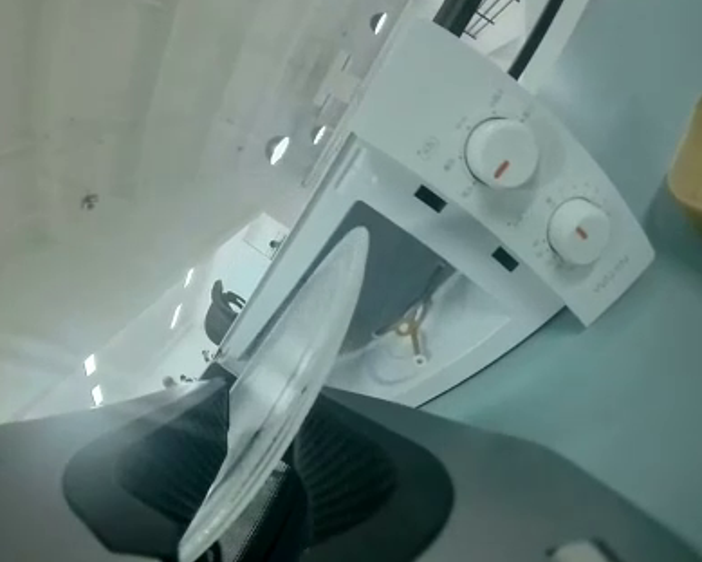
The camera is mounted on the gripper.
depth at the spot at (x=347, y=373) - 472 mm.
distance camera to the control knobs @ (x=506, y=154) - 142 mm.
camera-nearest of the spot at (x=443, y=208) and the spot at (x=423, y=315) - The spot at (x=443, y=208).
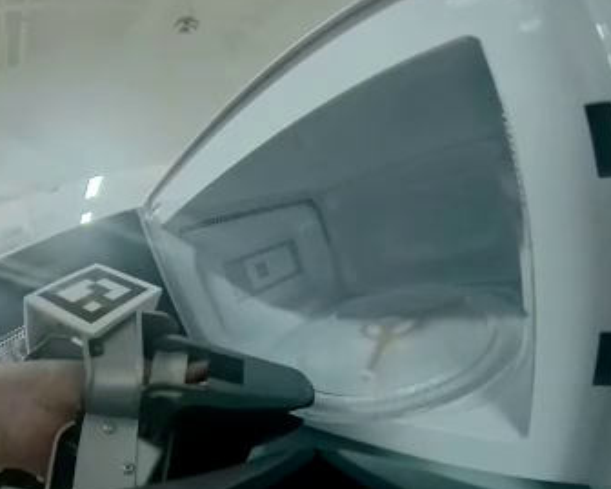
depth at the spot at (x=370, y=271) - 431 mm.
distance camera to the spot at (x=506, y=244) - 294 mm.
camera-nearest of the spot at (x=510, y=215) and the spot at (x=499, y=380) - The spot at (x=499, y=380).
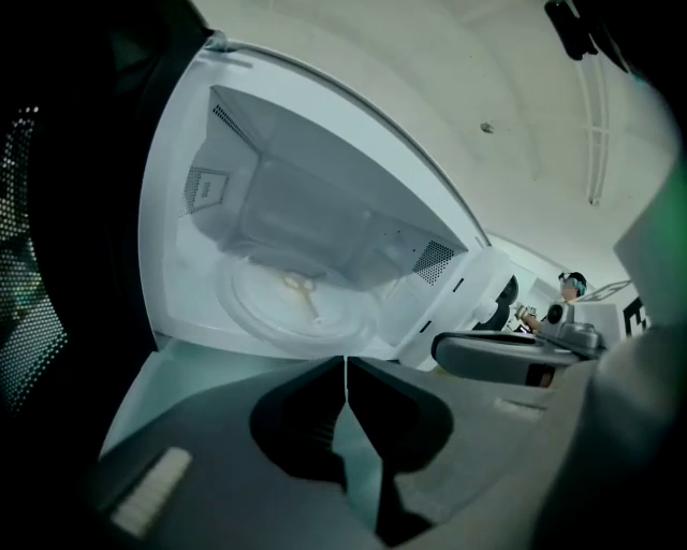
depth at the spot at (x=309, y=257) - 392 mm.
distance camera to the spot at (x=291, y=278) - 263 mm.
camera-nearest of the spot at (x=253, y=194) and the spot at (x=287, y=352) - The spot at (x=287, y=352).
